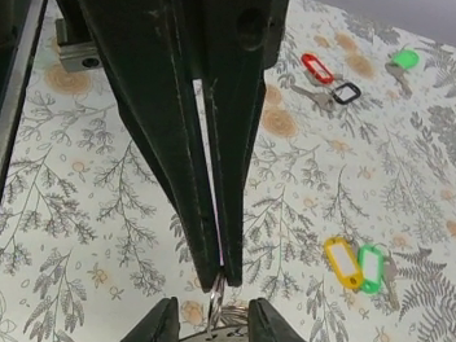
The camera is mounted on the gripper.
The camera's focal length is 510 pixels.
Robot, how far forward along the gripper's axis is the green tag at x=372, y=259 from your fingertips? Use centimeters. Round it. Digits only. 19
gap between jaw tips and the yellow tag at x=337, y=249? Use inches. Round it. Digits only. 12
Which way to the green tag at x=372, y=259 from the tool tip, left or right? right
